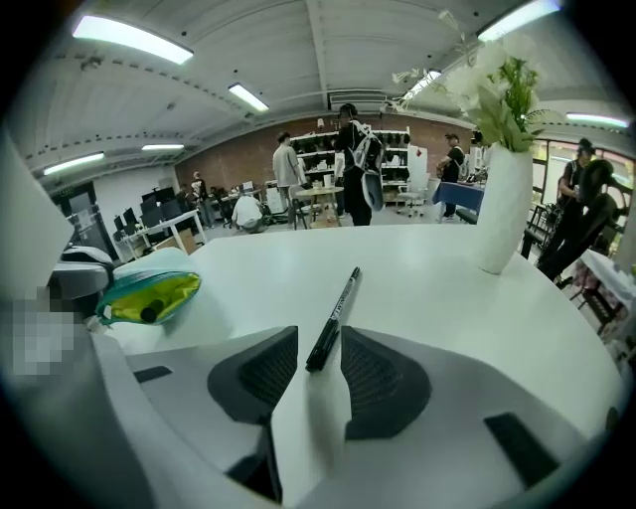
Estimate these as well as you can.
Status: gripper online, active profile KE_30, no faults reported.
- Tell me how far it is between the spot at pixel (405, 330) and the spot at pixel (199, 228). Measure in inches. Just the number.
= 121.8
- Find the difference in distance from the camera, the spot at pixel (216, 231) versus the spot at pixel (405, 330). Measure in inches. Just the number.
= 133.3
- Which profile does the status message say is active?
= The active profile is KE_30.
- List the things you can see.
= I can see a black marker, an open pouch, a white vase with flowers, a white table, gripper fingers, people, shelves, monitors and ceiling lights.
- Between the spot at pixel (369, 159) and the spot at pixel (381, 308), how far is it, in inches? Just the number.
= 70.0
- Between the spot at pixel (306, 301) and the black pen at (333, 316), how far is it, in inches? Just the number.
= 1.9
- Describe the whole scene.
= A wide, fisheye view looks across a white table holding a black marker, an open teal and yellow-green pouch and a white vase of flowers. The gripper's pale jaws with dark ridged pads are at the bottom. Behind the table, several people stand around a large room with shelves, desks with monitors and bright ceiling lights.
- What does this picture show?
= A gripper's two dark, ridged fingers point at a black marker on a white table, with people standing in a large room behind it.
